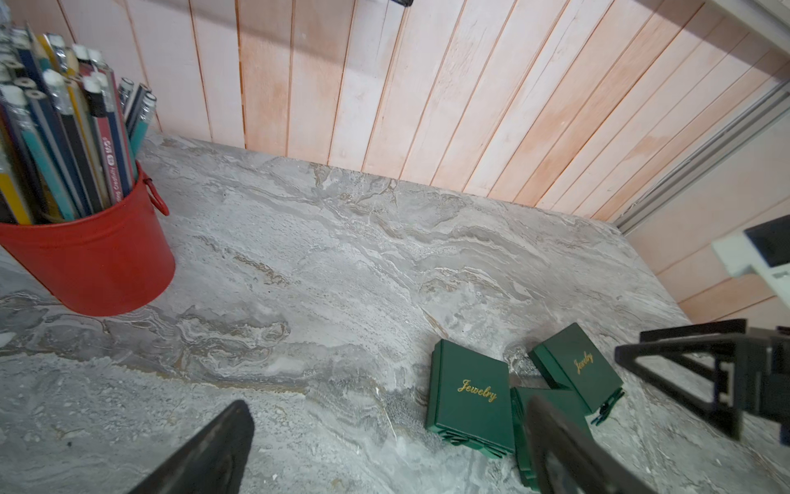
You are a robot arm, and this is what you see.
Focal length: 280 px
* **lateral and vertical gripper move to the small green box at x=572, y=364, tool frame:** 0.231 m right; 0.185 m down.
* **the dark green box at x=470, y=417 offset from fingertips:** 0.080 m right; 0.166 m down; 0.109 m forward.
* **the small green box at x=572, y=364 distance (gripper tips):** 0.350 m.
